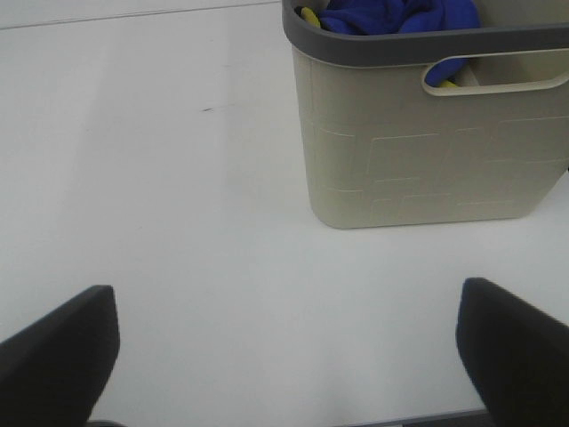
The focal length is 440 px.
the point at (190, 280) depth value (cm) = 40
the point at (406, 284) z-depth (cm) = 39
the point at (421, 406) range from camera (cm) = 33
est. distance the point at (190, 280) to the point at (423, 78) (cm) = 26
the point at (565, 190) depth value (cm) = 45
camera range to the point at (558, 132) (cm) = 32
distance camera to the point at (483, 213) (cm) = 41
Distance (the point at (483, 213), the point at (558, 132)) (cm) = 11
